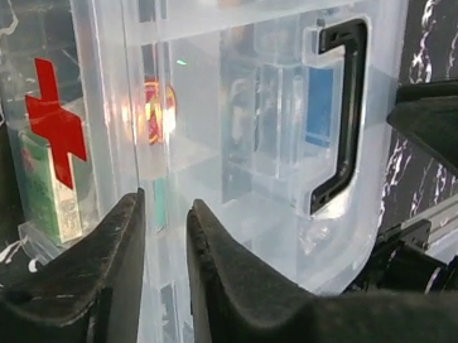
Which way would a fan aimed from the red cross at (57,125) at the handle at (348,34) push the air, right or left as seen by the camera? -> right
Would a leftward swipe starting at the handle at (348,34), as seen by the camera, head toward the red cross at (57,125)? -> yes
